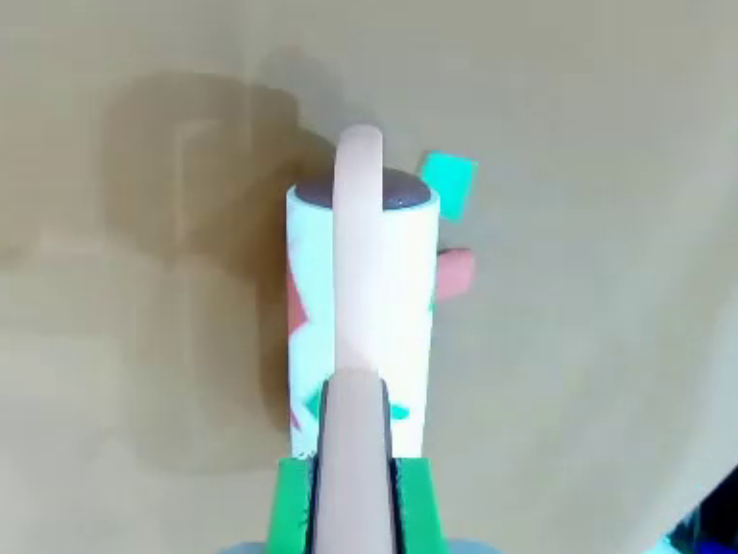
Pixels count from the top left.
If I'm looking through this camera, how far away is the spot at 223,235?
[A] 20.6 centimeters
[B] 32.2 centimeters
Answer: A
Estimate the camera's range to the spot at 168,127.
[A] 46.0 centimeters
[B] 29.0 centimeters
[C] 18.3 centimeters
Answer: C
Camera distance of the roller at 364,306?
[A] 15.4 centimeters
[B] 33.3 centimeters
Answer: A
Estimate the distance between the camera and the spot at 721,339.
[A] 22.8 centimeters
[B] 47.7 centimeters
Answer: B
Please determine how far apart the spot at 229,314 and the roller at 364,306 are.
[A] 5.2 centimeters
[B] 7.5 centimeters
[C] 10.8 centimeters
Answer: B
